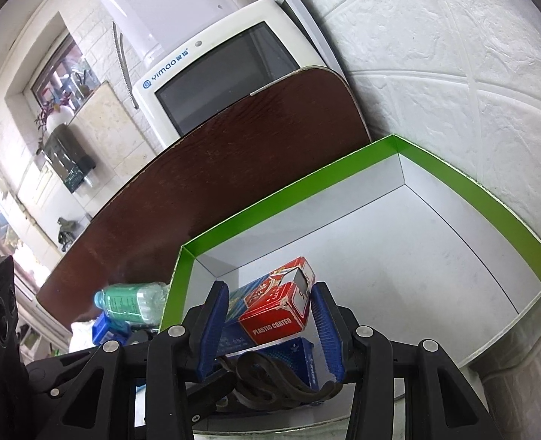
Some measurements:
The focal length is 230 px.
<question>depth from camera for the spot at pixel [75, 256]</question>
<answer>0.283m</answer>
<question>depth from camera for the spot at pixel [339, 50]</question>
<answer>0.200m</answer>
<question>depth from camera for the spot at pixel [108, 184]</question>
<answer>0.744m</answer>
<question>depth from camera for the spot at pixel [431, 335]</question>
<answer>0.117m</answer>
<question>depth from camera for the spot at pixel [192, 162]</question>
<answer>0.224m</answer>
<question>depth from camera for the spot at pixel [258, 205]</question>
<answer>0.240m</answer>
